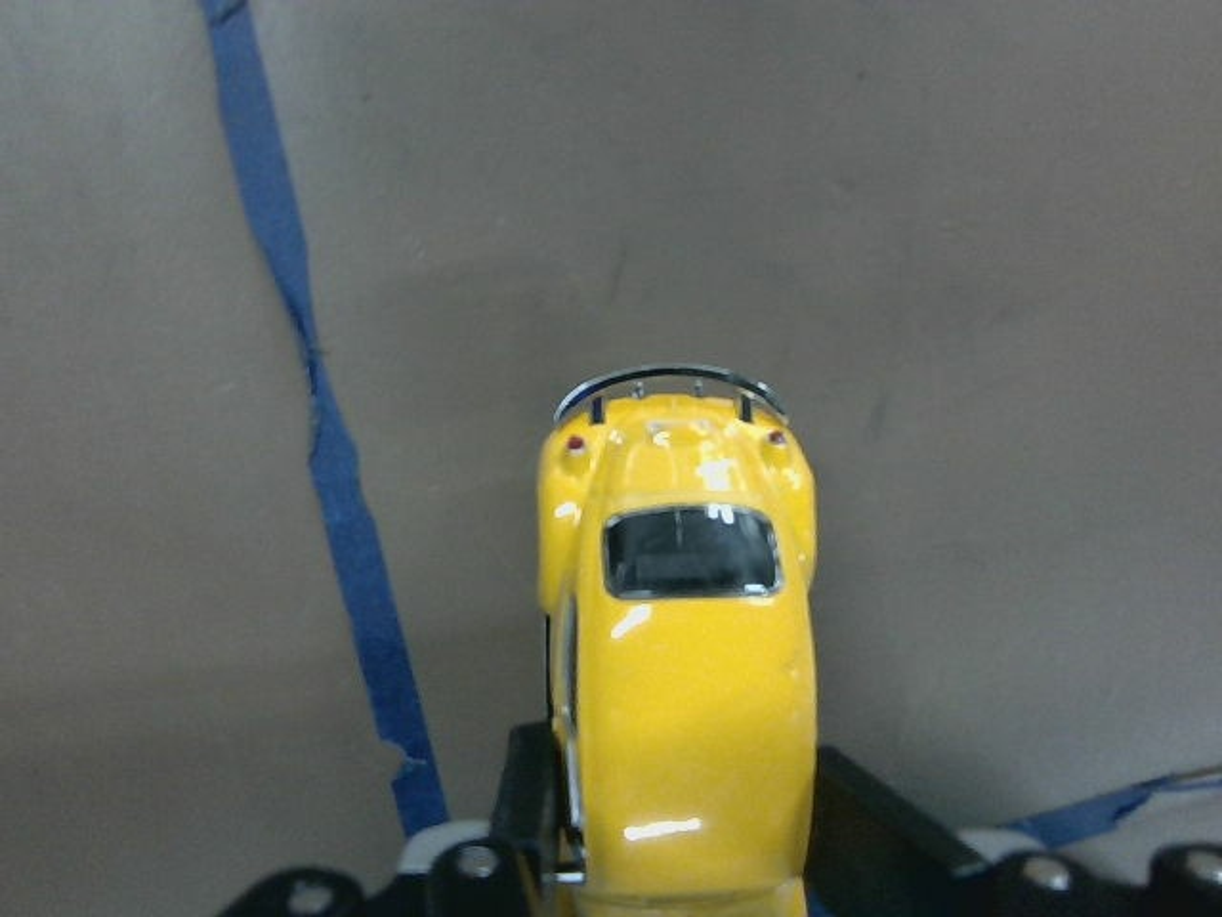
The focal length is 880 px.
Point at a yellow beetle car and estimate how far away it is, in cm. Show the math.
Location: (676, 482)
Edges: (548, 639), (812, 639)
Size in pixels = 812 − 548 = 264 px
Real size ≈ 4.3 cm
Distance from the camera = focal length × real size ÷ size in pixels = 880 × 4.3 ÷ 264 = 14.3 cm
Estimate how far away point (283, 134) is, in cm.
17.2
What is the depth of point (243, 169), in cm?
17.2
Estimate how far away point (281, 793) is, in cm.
18.8
